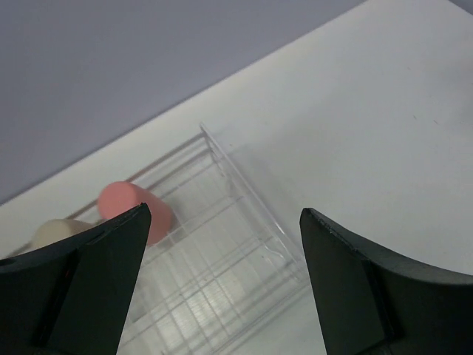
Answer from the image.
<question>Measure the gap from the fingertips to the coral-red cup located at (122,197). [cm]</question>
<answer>approximately 25.5cm</answer>
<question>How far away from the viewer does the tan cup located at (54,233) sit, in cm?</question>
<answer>approximately 35.4cm</answer>
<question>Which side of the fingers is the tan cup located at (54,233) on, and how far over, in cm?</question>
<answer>21.9cm left</answer>
